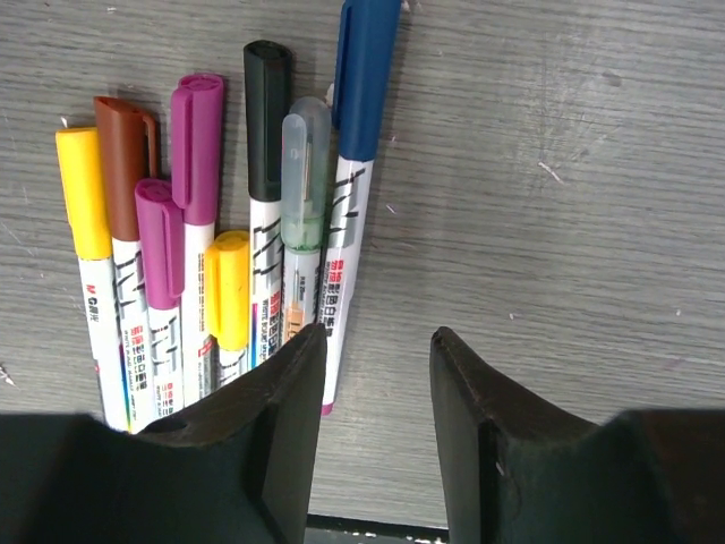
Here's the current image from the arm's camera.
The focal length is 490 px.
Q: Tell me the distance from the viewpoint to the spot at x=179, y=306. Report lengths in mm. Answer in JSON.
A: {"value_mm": 167}
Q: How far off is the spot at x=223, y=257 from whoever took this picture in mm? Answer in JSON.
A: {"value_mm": 154}
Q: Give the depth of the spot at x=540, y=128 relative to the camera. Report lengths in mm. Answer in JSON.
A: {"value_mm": 137}
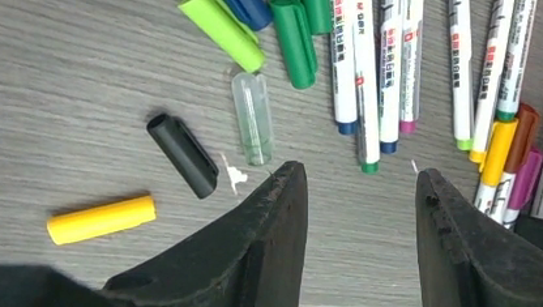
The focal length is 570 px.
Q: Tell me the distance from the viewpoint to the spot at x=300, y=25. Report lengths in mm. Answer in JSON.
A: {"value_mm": 238}
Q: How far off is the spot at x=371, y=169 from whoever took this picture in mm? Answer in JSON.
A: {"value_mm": 286}
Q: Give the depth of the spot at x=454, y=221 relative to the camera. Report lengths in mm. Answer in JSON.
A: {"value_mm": 96}
